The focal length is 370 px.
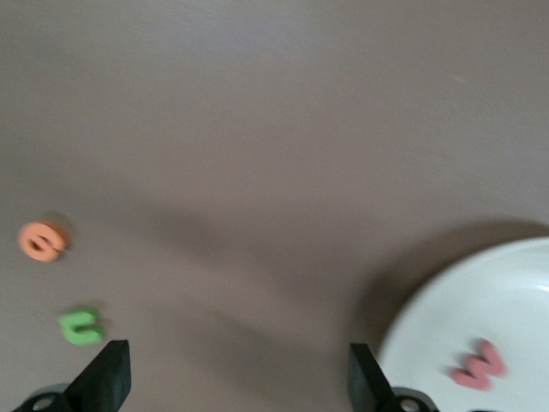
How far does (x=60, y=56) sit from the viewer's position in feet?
0.714

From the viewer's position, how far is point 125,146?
22.9cm

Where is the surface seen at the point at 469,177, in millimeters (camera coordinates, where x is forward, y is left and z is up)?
(232, -121, 17)

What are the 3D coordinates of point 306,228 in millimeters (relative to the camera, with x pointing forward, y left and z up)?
(240, -20, -15)

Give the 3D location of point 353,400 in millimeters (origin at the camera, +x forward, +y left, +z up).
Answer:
(136, -29, -72)

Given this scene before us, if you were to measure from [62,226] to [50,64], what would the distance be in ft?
0.327

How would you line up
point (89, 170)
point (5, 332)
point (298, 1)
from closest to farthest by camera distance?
1. point (298, 1)
2. point (89, 170)
3. point (5, 332)

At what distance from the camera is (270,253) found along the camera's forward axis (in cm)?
24.3

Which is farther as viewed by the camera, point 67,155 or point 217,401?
point 217,401

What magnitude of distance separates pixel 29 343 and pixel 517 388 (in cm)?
34.8

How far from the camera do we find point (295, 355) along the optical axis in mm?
259

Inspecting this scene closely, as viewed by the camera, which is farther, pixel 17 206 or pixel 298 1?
pixel 17 206

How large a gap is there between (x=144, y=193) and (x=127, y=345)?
11.1 cm

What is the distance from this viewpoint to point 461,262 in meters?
0.244

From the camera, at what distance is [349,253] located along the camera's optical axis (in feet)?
0.796

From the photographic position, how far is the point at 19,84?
22.1 centimetres

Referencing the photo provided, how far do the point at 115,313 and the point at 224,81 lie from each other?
172mm

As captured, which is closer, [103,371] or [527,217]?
[103,371]

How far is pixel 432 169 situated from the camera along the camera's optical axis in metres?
0.231

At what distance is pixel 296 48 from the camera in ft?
0.711

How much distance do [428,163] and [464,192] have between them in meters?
0.030

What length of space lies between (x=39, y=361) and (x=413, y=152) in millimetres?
296

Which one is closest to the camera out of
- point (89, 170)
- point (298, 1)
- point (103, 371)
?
point (103, 371)
